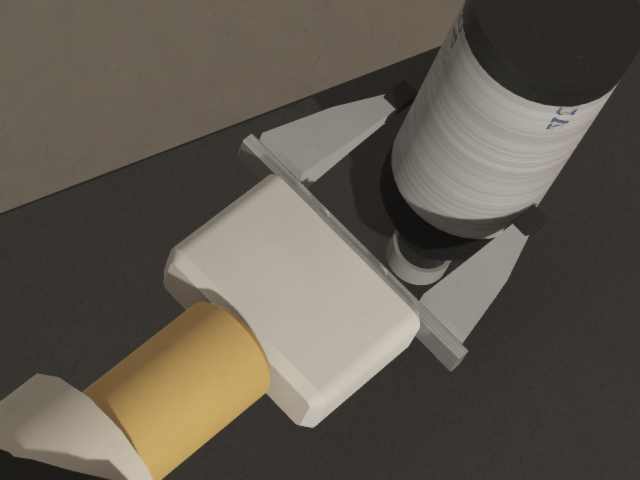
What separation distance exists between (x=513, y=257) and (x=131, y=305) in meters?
0.227

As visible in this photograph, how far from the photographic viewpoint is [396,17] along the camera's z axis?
1.815 metres

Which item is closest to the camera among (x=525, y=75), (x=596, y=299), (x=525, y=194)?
(x=525, y=75)

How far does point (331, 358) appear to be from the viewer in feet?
2.538

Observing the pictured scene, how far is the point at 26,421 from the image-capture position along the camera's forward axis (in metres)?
0.714

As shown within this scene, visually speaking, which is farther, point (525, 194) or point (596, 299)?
point (596, 299)

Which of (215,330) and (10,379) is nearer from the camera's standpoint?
(215,330)

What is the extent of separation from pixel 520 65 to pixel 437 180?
0.094 metres

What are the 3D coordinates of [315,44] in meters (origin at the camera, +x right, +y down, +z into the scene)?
(-0.004, -0.178, 1.812)

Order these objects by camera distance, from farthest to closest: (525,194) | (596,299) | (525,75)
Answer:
(596,299)
(525,194)
(525,75)

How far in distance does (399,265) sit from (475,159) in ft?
0.444

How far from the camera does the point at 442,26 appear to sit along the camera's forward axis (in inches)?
71.27

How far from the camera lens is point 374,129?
849 mm

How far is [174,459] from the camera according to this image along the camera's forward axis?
74.8cm

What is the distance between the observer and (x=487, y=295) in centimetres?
81.1

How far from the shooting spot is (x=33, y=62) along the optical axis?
182.1cm

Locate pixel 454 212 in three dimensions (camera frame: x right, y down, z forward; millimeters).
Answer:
(57, -12, 841)

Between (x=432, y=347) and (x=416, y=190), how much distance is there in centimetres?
7.6

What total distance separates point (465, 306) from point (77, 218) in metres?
0.258

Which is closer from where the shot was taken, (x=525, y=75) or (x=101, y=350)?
(x=525, y=75)

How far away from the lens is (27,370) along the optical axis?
0.965 m

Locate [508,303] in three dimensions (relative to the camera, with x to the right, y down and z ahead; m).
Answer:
(0.091, 0.031, 0.962)

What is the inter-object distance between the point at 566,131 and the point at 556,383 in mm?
200
